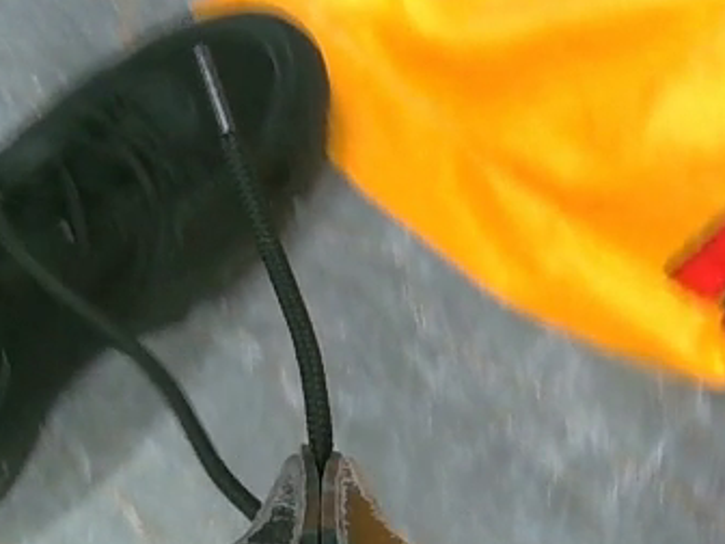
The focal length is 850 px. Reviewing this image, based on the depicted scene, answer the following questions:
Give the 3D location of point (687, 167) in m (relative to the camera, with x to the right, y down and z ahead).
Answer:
(0.117, -0.037, 0.313)

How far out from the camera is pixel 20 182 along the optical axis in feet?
0.90

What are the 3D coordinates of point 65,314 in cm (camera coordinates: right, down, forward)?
(-9.6, 1.4, 27.1)

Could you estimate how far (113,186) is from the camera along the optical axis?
11.26 inches

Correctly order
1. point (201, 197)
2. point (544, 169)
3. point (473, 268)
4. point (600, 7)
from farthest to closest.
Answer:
point (473, 268) > point (544, 169) > point (600, 7) > point (201, 197)

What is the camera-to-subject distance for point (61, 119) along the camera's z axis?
0.30 m

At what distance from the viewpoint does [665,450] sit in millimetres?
372

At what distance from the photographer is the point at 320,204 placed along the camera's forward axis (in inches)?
15.04

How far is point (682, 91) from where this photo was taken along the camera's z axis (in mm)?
310

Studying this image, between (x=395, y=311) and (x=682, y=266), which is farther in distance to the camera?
(x=395, y=311)

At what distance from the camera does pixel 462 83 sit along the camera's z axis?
0.37 metres

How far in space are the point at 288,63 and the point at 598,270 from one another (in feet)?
0.50

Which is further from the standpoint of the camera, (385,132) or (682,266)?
(385,132)

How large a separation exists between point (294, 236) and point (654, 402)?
0.18 meters

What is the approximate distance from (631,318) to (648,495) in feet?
0.26

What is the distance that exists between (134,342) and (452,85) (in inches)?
6.84

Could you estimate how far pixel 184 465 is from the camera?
349 millimetres

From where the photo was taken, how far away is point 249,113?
0.32 metres

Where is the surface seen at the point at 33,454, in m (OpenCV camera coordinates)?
(-0.138, 0.076, 0.343)

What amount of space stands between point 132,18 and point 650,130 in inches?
9.15

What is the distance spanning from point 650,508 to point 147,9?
31.8 cm

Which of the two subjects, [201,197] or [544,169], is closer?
[201,197]

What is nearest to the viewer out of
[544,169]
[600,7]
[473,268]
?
[600,7]
